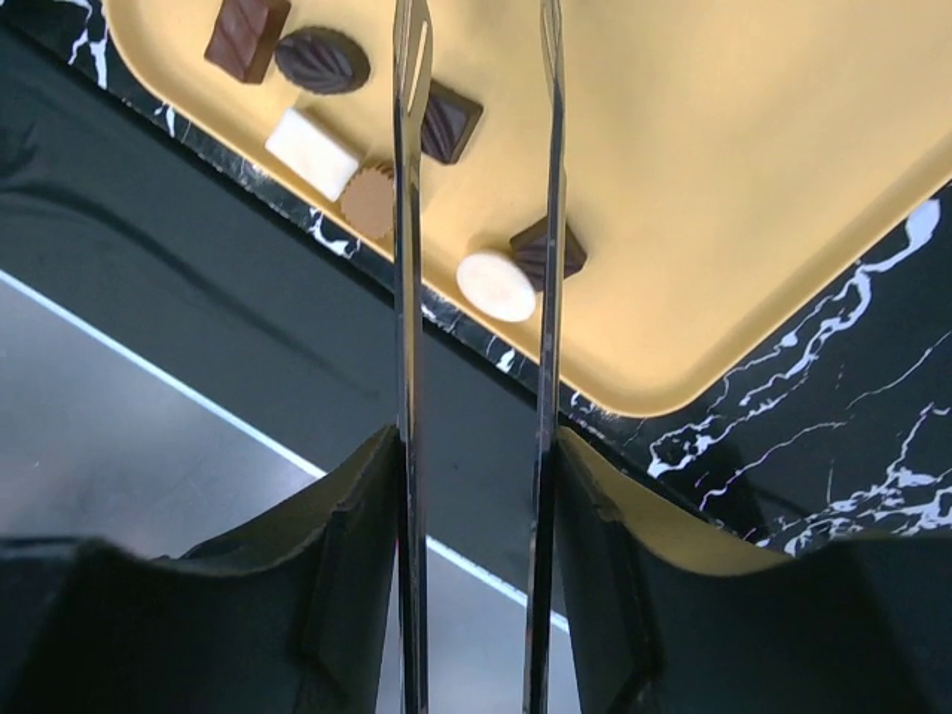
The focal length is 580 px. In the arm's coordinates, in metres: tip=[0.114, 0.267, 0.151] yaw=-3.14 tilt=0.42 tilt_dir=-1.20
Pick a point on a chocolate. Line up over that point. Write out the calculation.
Chocolate: at (496, 287)
Going straight down, the gripper lands at: (522, 278)
Gap right in the picture ~ -0.011 m
Gap up in the picture ~ -0.005 m
Picture right, in the arm's axes = (cos(yaw), sin(yaw)) = (cos(-3.14), sin(-3.14)) = (-1.000, -0.002)
Picture up, in the arm's axes = (-sin(yaw), cos(yaw)) = (0.002, -1.000)
Move = gap right * picture right + gap up * picture up = -0.011 * (-1.000, -0.002) + (-0.005) * (0.002, -1.000) = (0.011, 0.005) m
New position = tip + move = (0.114, 0.267) + (0.011, 0.005) = (0.125, 0.272) m
Length of the move = sqrt(0.011**2 + 0.005**2) = 0.012 m
Lined up before the move (within 0.02 m)? 0.012 < 0.02, so yes
